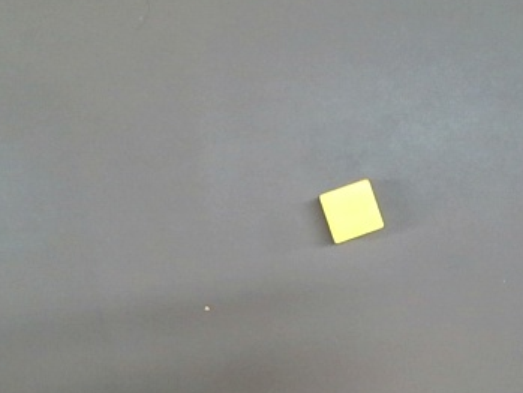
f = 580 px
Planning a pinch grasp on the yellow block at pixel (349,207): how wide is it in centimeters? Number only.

4.9

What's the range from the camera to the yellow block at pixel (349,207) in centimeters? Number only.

54.3

